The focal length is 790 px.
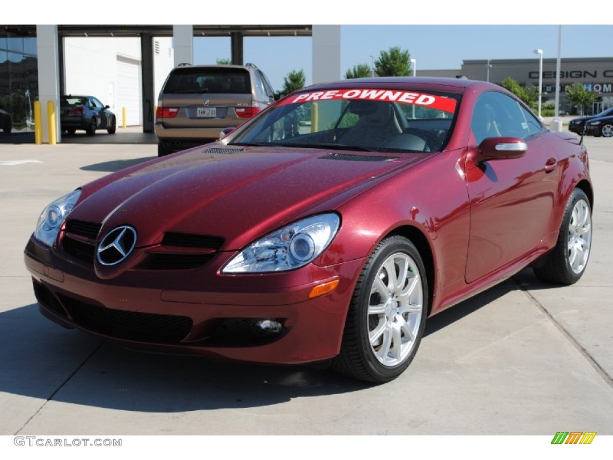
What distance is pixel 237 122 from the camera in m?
12.1

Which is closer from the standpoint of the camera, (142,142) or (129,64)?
(142,142)

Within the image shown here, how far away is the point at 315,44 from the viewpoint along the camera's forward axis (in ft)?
69.4

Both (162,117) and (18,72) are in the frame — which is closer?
(162,117)

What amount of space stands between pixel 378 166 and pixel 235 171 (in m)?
0.71

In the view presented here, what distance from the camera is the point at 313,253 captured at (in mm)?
3219

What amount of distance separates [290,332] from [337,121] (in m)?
1.85

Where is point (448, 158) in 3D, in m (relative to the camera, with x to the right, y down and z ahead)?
(0.74, -0.37, 4.08)

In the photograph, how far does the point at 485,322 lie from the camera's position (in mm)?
4676

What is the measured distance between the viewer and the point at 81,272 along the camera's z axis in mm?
3469

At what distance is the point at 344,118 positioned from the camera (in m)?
4.66

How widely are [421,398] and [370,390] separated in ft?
0.77

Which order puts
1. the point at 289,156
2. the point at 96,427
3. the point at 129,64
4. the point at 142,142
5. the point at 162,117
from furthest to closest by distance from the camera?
the point at 129,64
the point at 142,142
the point at 162,117
the point at 289,156
the point at 96,427

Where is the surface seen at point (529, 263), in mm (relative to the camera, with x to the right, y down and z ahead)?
(1410, 210, 4988)

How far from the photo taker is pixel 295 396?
11.4 feet

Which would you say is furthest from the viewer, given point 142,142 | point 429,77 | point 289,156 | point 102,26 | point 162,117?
point 102,26

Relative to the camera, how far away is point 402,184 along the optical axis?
3.68m

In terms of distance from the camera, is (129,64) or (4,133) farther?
(129,64)

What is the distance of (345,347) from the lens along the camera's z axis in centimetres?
337

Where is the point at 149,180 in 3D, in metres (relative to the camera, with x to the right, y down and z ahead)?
(-0.80, -0.25, 4.00)

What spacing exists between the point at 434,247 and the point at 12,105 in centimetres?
2558

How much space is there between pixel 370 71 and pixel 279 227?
78.3 meters

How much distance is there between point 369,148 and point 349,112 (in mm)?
419
